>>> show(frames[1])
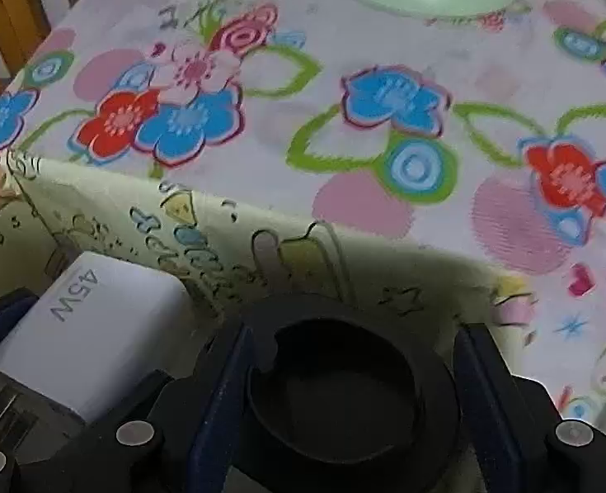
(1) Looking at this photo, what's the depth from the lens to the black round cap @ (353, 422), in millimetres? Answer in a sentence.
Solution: The depth is 110mm.
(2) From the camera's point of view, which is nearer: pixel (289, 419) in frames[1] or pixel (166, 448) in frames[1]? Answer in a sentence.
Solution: Pixel (166, 448) in frames[1] is closest.
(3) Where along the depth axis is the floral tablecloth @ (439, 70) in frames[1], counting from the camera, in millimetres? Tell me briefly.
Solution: Roughly 333mm from the viewpoint.
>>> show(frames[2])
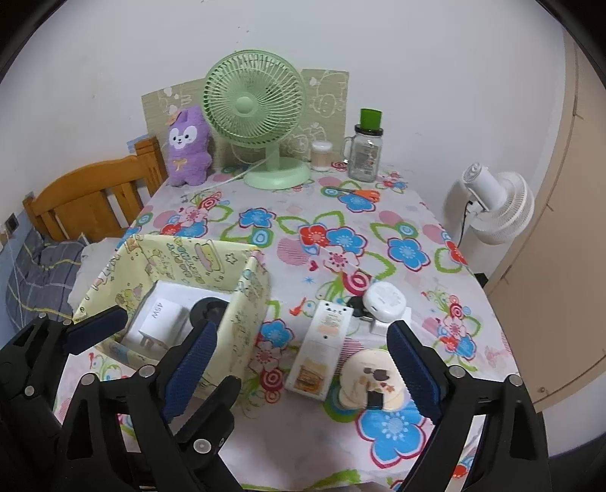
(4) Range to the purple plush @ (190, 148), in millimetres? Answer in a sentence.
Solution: It's 497mm away.
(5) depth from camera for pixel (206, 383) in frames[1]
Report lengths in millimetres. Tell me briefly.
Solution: Maybe 96mm.
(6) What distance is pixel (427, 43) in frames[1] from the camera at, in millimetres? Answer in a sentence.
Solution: It's about 352mm away.
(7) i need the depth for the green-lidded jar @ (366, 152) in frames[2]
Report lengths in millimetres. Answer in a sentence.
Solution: Its depth is about 500mm.
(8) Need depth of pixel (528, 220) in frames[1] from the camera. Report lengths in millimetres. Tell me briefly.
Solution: Roughly 253mm.
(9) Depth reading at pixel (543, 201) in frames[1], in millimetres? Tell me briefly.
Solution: 259mm from the camera.
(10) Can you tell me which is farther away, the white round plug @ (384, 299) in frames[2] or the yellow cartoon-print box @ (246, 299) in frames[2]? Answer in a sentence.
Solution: The white round plug lies farther out.
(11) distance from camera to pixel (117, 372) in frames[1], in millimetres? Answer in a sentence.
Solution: It's 127mm away.
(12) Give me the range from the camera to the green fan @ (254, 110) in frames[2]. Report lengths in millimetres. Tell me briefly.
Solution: Looks like 356mm.
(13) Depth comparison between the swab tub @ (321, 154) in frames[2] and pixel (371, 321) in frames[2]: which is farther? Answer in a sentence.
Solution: That would be the swab tub @ (321, 154) in frames[2].
